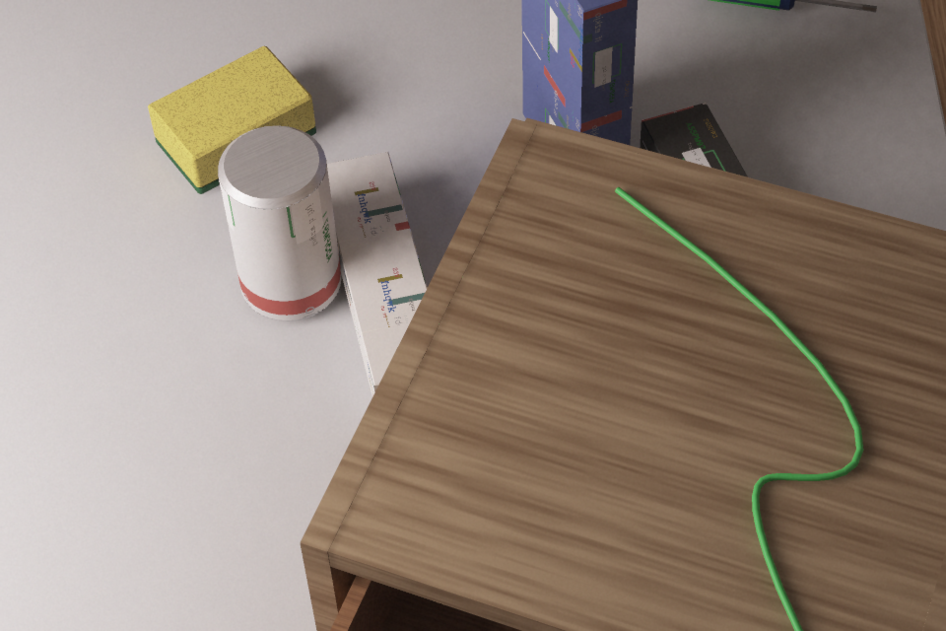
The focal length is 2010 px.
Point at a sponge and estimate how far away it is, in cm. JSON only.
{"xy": [228, 112], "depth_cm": 135.4}
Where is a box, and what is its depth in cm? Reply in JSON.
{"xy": [375, 256], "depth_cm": 127.9}
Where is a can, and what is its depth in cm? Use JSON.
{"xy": [281, 222], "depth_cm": 121.1}
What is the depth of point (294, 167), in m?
1.213
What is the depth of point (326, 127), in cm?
139.5
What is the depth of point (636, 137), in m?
1.382
